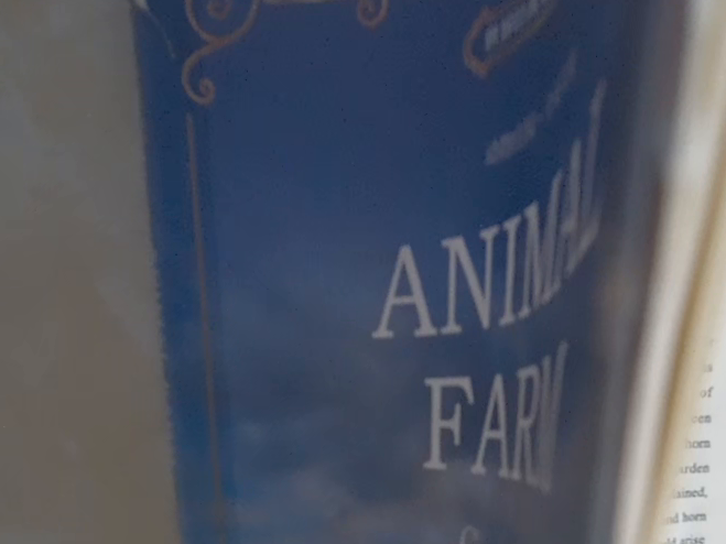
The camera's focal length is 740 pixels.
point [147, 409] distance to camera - 5.0 inches
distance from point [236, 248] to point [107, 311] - 0.9 inches
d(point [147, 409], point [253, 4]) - 2.5 inches
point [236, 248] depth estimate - 5.1 inches
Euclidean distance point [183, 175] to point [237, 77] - 0.7 inches
